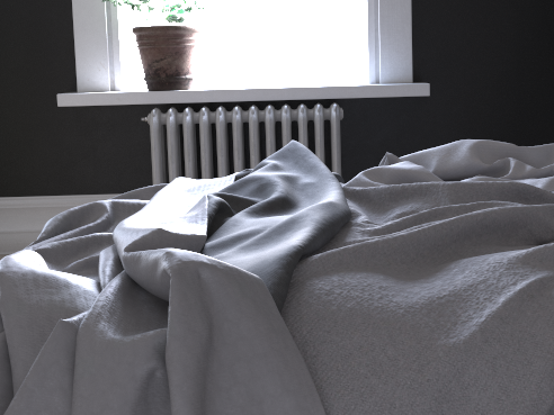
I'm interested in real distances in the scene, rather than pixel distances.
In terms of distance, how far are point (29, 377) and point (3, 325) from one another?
5.8 inches

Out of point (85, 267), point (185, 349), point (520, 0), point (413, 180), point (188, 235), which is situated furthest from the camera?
point (520, 0)

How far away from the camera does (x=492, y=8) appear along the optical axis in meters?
5.52

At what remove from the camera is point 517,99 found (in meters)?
5.59

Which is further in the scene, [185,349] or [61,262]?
[61,262]

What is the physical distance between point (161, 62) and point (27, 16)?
2.87ft

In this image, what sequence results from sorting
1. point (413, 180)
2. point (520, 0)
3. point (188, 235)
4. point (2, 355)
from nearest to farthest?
point (2, 355) < point (188, 235) < point (413, 180) < point (520, 0)

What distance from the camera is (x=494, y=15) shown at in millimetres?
5523

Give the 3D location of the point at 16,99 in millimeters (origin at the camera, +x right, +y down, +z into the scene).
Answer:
(-1463, -609, 5662)

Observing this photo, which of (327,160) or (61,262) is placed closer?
(61,262)

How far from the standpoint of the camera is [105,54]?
17.9 ft

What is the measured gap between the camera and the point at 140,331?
1.58 meters

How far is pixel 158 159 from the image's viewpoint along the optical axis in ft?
17.4

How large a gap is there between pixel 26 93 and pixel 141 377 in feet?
14.5

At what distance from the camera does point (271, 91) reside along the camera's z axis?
210 inches

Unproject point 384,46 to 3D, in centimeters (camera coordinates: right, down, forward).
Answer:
(59, -88, 543)

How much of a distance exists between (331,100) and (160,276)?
4126 mm

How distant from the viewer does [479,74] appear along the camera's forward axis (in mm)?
5574

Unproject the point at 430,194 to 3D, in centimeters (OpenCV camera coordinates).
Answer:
(39, -3, 252)

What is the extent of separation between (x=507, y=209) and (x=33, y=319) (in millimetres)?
1021

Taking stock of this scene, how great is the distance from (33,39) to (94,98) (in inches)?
22.8

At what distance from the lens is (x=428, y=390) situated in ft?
5.08

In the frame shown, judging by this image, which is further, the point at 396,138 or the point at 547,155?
the point at 396,138
